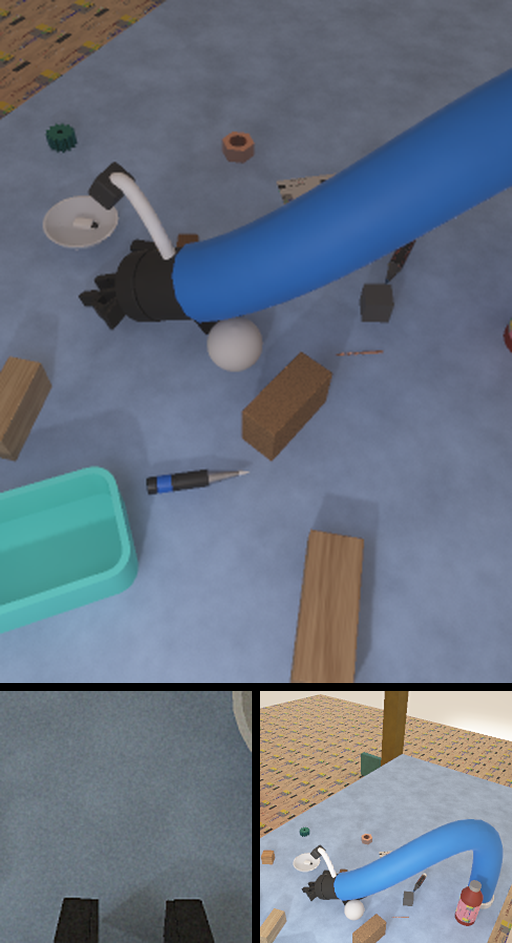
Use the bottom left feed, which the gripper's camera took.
(1) Estimate how far from the lens the point at column 131, row 750 is. Use mm. No need to be exact. Number only.
Solution: 187
(2) Check: the point at column 28, row 813 nearer than 110 mm to camera?
Solution: No.
(3) Let me know the depth of the point at column 127, row 750. Use mm. No need to be exact. Number only.
Solution: 187
